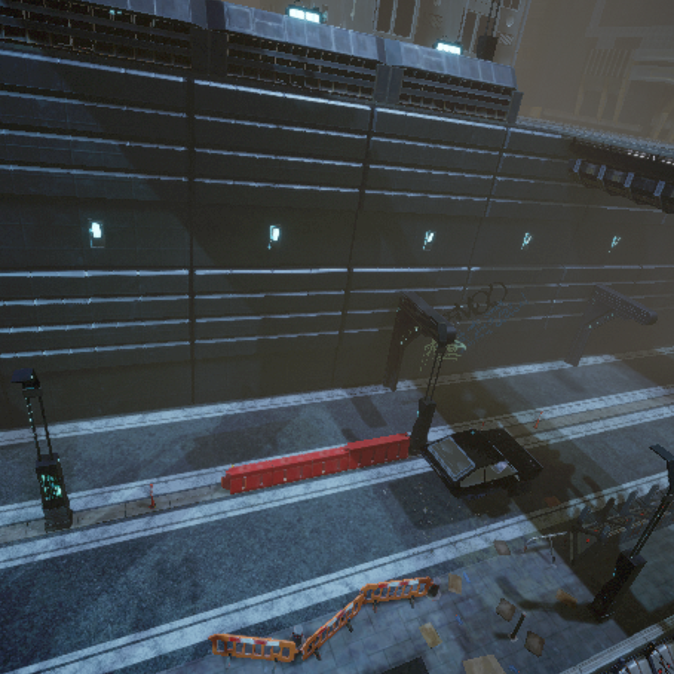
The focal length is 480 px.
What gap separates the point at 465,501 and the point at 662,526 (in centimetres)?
733

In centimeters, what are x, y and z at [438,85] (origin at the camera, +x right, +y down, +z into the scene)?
(377, -925, 1703)

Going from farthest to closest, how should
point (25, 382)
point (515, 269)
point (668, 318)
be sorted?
point (668, 318)
point (515, 269)
point (25, 382)

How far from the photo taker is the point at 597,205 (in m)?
22.2

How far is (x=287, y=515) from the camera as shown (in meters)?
15.6

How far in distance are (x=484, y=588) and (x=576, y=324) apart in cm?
1721

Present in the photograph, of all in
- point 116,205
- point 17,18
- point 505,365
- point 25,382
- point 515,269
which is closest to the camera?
point 25,382

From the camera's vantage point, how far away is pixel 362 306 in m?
20.2

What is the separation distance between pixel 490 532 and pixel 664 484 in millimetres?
8858

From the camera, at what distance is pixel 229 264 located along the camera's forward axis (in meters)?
17.4

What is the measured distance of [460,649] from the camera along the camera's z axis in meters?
12.4

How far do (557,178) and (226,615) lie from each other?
20.7 meters

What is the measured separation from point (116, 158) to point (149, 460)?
9.90 metres

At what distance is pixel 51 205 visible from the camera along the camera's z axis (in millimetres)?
14638

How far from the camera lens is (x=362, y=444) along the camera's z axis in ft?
57.5

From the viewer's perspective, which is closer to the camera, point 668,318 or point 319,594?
point 319,594

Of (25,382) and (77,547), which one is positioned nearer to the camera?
(25,382)

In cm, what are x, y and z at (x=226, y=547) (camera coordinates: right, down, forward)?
(-320, 618, 1439)

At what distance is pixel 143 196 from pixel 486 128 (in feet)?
41.8

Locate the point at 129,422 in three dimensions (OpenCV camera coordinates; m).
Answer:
(-7.74, 3.20, 18.61)

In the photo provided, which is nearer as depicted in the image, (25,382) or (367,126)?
(25,382)

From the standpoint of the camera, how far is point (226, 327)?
18403mm

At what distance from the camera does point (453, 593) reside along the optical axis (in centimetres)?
1377
